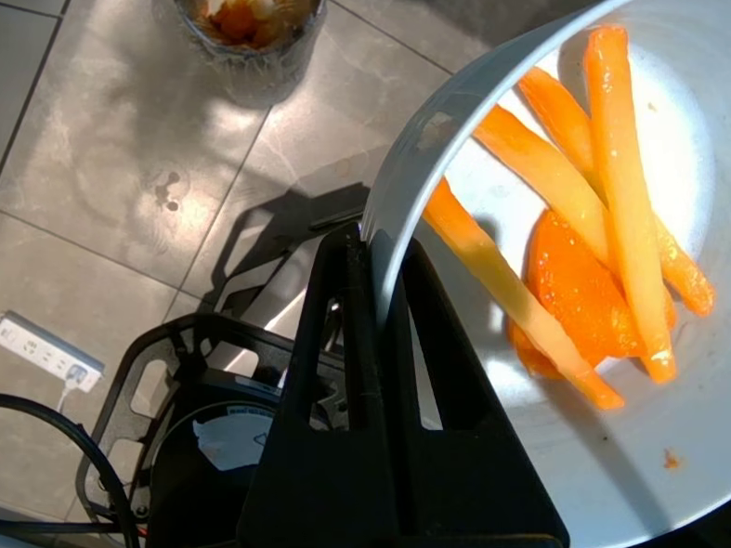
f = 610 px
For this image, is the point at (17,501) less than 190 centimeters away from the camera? Yes.
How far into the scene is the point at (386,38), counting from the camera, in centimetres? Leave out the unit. 108.1
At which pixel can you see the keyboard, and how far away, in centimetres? Can't see any keyboard.
